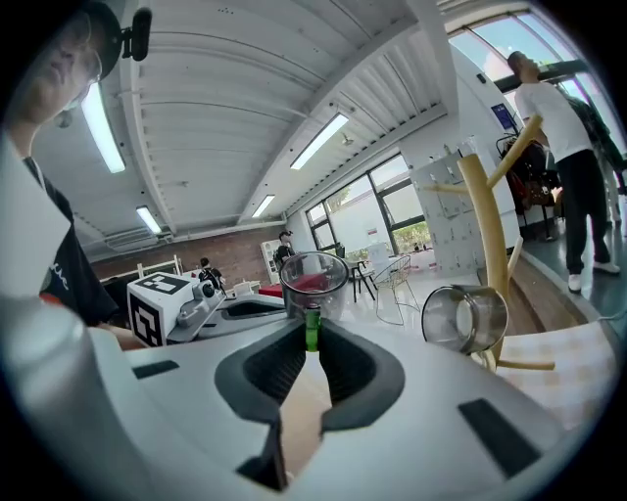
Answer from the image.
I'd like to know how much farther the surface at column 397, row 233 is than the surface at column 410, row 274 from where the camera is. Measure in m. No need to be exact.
0.6 meters
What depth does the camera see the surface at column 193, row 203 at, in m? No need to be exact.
2.7 meters
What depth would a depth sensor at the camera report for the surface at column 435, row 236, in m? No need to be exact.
2.0 meters
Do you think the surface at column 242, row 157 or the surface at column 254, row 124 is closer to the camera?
The surface at column 254, row 124
